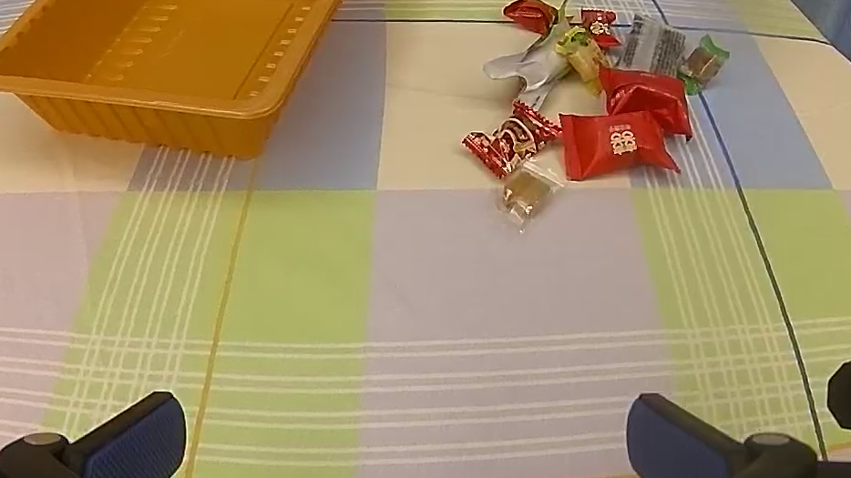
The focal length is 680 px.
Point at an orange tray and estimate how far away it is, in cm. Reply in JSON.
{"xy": [178, 34], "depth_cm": 46.8}
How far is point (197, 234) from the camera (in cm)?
35.1
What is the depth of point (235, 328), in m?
0.32
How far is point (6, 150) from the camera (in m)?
0.39
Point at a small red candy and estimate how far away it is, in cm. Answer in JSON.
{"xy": [603, 144], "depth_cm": 37.3}
